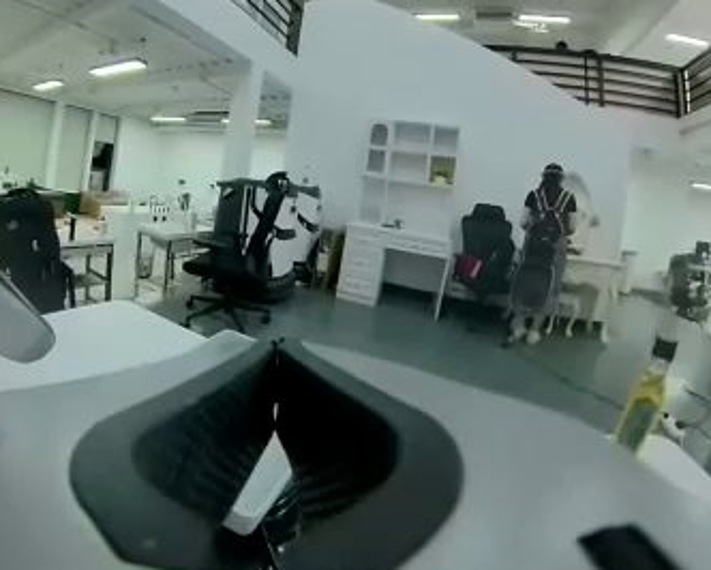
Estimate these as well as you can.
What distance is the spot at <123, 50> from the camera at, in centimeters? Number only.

259.6

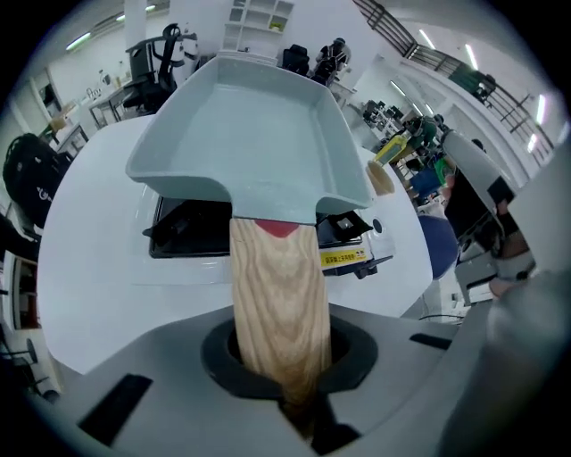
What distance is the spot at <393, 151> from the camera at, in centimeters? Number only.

37.2

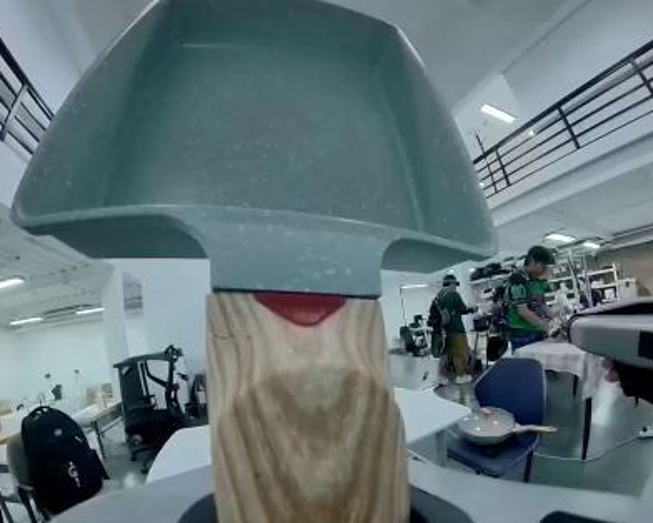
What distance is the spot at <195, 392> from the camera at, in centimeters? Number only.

300.5

